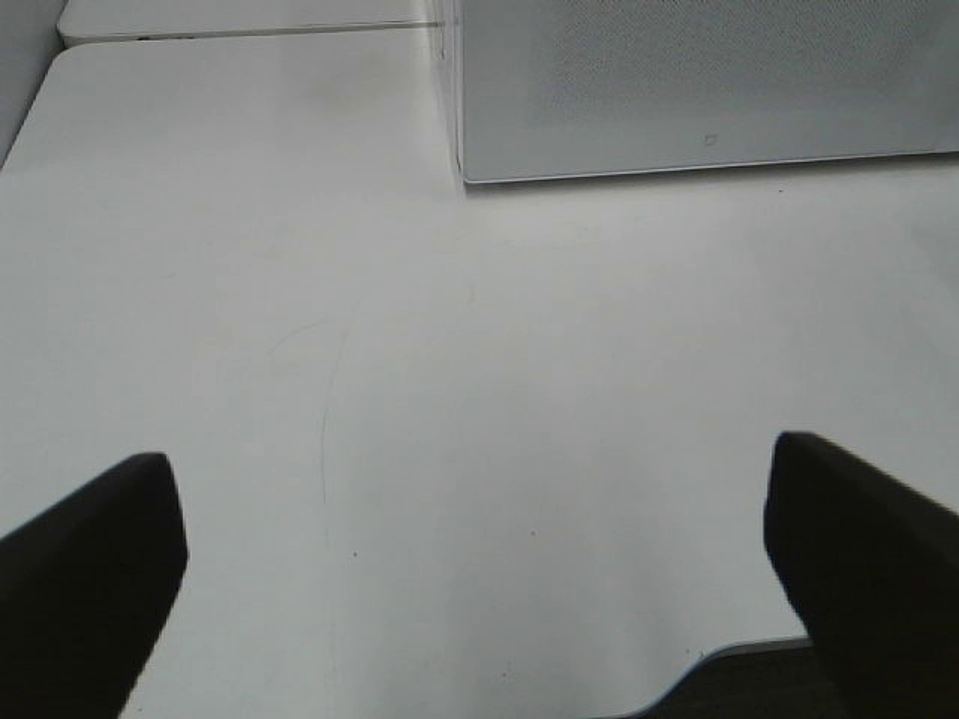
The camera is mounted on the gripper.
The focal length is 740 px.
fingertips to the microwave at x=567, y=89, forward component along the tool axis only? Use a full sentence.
Measured along the approach axis, the fingertips are short of the microwave at x=567, y=89 by 40.5 cm.
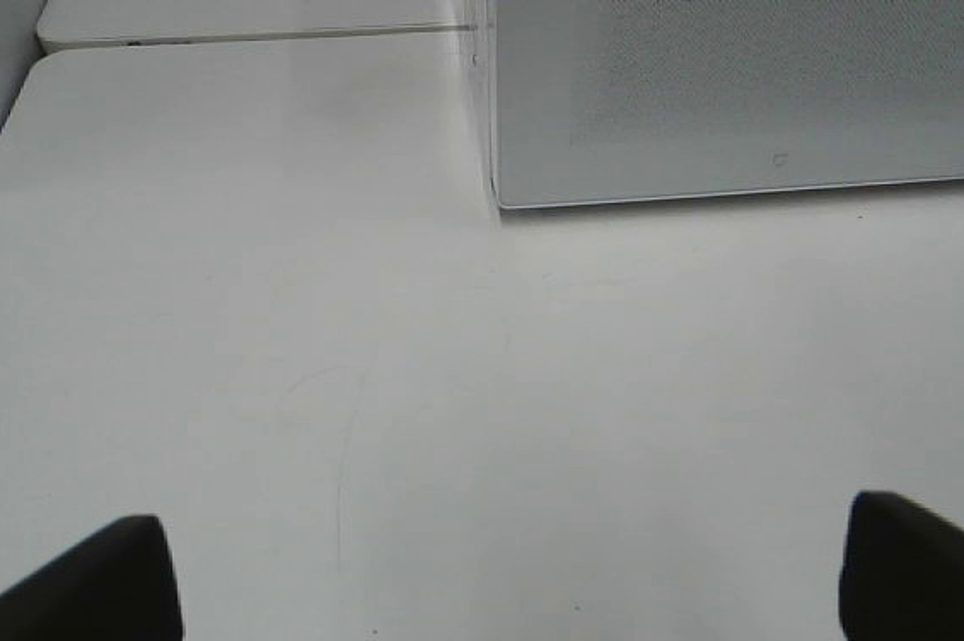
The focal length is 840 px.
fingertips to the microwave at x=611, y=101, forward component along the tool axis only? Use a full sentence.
Measured along the approach axis, the fingertips are short of the microwave at x=611, y=101 by 40.5 cm.
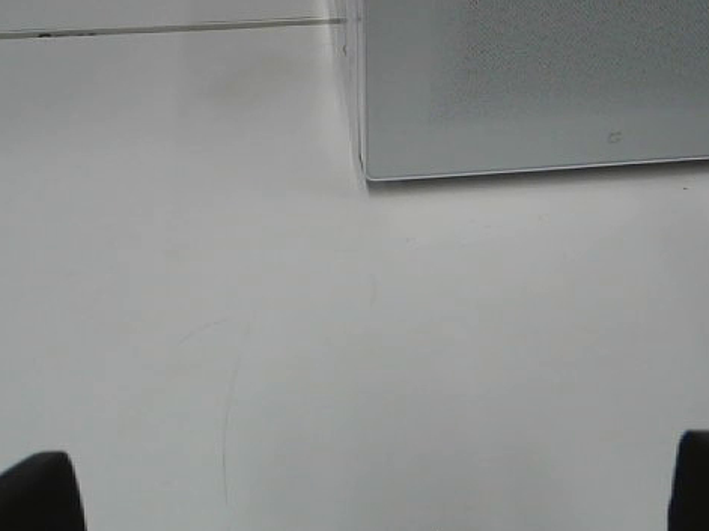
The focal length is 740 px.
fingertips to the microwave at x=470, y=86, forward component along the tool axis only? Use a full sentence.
Measured along the approach axis, the fingertips are short of the microwave at x=470, y=86 by 40.5 cm.
